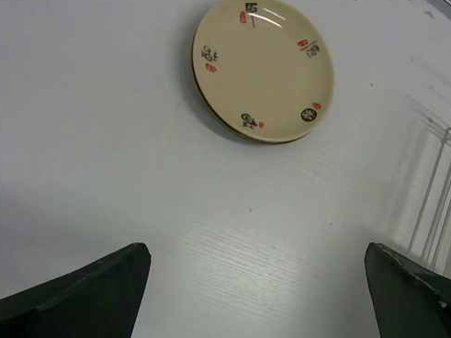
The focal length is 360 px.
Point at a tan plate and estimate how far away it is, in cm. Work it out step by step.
Position in the image: (264, 67)
Endpoints: (219, 3), (306, 133)
Size in pixels = sqrt((306 - 219)^2 + (133 - 3)^2) = 156 px
True size ≈ 14.9 cm
Depth = focal length * true size / size in pixels = 360 * 14.9 / 156 = 34.4 cm
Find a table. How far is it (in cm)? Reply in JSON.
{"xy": [110, 152], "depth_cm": 31.5}
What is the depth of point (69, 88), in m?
0.309
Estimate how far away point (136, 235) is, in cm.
31.6
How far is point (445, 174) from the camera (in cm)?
45.6
